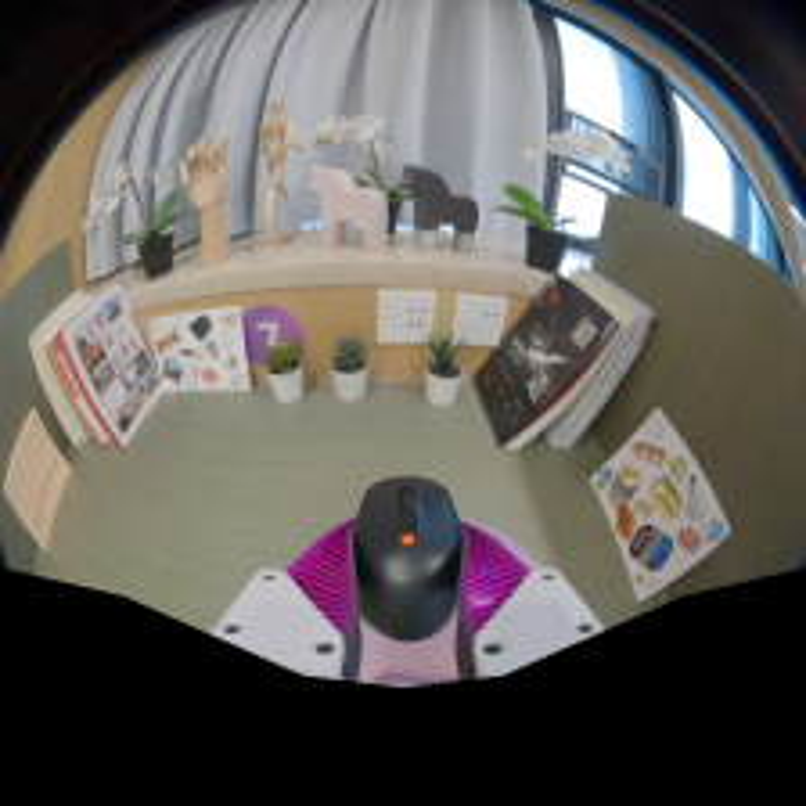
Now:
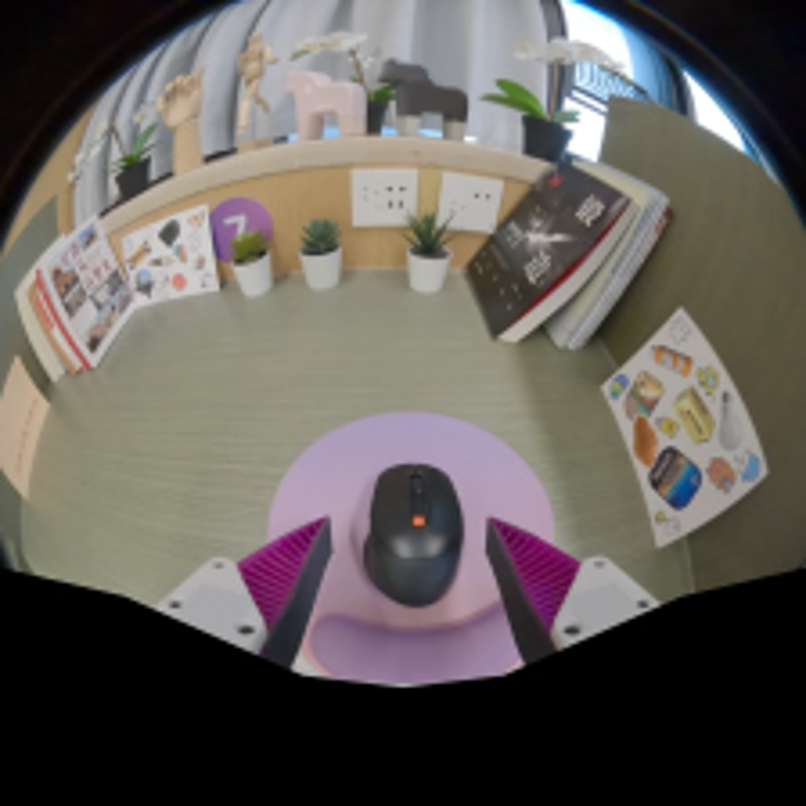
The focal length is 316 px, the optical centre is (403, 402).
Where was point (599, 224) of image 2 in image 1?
[591, 347]
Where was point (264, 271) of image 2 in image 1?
[297, 381]
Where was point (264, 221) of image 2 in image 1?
[295, 330]
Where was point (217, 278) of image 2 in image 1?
[249, 379]
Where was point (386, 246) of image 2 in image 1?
[406, 359]
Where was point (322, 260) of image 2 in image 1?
[351, 378]
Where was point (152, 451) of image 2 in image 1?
[208, 543]
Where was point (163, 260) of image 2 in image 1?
[194, 352]
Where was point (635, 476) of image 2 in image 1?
[617, 549]
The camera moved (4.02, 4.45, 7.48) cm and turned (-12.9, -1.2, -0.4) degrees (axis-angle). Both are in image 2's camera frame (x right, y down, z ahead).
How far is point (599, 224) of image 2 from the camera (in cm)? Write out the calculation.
In image 1: (591, 347)
Lens distortion: too large to triangulate
Estimated depth ~ 24.1 cm
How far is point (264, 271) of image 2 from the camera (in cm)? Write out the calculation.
In image 1: (297, 381)
Lens distortion: too large to triangulate
Estimated depth ~ 39.0 cm
